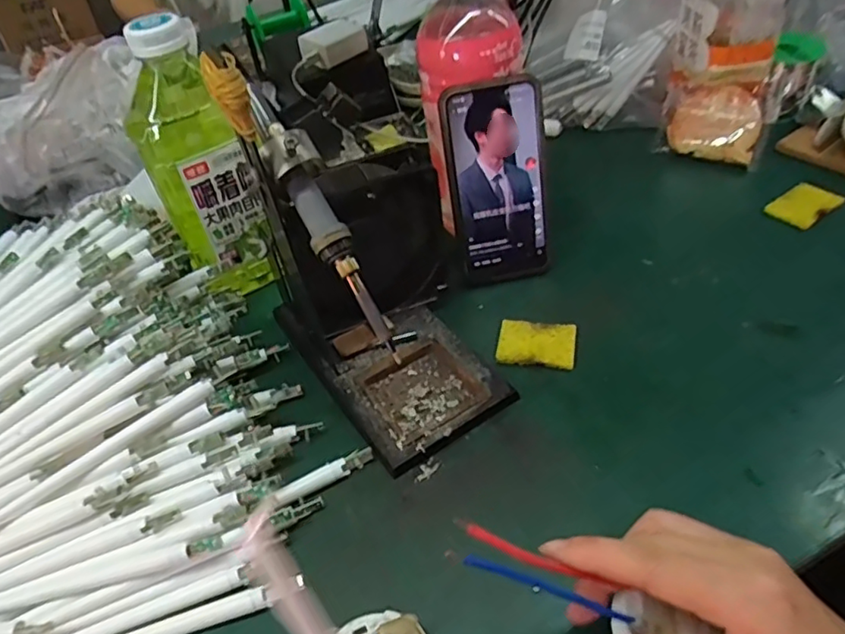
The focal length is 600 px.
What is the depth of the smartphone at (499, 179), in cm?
47.6
